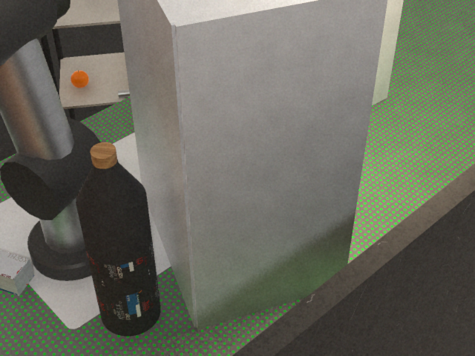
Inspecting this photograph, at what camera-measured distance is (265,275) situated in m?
1.000

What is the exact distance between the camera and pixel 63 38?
3.324m

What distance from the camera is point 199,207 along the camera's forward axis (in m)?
0.866

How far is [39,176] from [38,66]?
0.483 feet

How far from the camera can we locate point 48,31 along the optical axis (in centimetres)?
92.4

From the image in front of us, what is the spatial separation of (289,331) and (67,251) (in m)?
0.641

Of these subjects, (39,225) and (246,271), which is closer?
(246,271)

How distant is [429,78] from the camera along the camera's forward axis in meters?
1.490

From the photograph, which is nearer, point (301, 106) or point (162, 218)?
point (301, 106)

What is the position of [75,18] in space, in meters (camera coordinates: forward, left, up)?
(2.237, 0.508, 0.501)

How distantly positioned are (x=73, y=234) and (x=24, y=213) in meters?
0.178

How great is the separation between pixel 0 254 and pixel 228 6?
580 millimetres

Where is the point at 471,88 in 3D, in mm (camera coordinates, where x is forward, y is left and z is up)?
(1462, -479, 183)

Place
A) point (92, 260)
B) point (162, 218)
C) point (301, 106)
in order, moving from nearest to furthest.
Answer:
point (301, 106), point (92, 260), point (162, 218)

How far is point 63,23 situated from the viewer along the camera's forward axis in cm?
221.4

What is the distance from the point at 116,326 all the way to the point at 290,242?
27.4 centimetres

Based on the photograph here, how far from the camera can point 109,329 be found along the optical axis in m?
1.024

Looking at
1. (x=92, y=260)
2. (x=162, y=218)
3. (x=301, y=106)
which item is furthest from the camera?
(x=162, y=218)

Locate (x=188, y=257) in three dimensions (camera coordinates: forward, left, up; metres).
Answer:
(0.929, 0.063, -0.104)

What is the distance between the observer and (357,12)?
75.7cm

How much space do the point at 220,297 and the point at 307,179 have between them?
0.220 m

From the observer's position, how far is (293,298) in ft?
3.478

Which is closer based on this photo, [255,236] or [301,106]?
[301,106]
